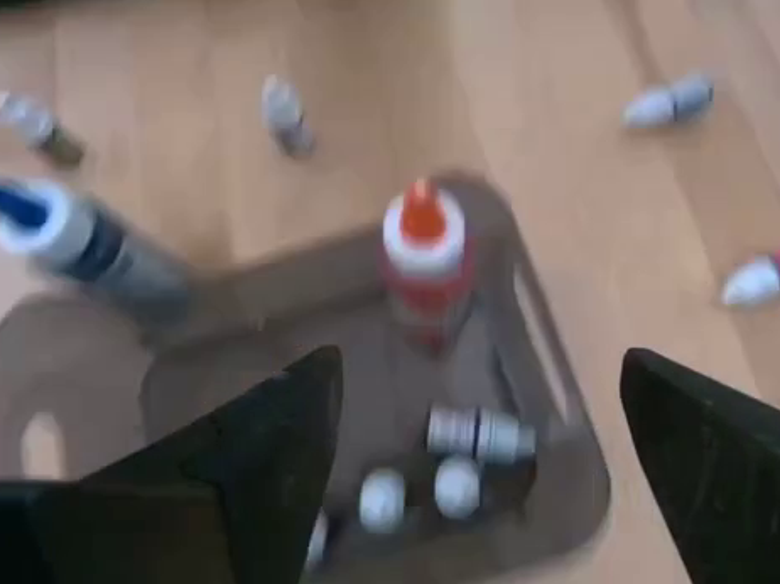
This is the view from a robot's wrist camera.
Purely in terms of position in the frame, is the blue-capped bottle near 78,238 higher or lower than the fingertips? higher
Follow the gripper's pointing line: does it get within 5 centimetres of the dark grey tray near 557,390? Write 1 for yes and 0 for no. 0
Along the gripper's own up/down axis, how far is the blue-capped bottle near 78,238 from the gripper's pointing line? up 0.5 centimetres
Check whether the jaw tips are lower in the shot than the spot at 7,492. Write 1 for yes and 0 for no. 0
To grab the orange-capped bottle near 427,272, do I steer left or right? left
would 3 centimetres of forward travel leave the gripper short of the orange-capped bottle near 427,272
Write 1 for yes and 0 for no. 1
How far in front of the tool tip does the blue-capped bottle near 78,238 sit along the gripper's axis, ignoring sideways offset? 9.9 centimetres
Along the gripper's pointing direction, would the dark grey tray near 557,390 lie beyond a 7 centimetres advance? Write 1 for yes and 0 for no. 1
